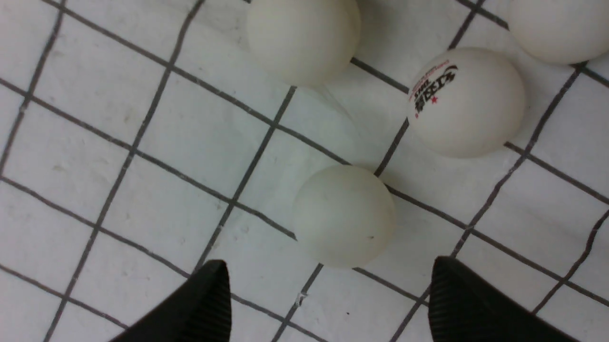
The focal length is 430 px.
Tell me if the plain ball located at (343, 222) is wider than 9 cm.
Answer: no
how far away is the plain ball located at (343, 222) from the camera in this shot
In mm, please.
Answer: 155 mm
